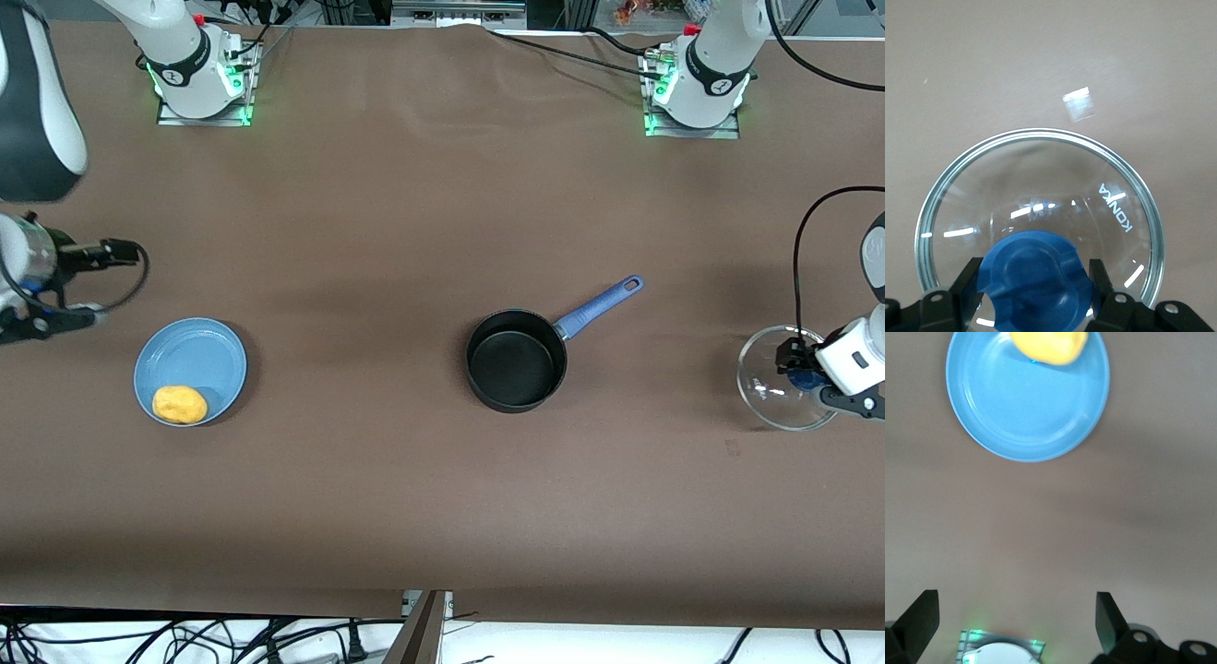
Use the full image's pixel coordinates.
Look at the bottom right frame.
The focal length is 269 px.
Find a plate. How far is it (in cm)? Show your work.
Location: (1022, 407)
Endpoints: (949, 397), (1107, 397)
Apparent size = 1107 − 949 = 158 px
Actual size ≈ 20.0 cm
Distance from the camera = focal length × actual size / apparent size = 269 × 20.0 / 158 = 34.1 cm
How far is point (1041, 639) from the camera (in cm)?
60.5
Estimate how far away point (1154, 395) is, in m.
0.35
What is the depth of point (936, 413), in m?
0.37
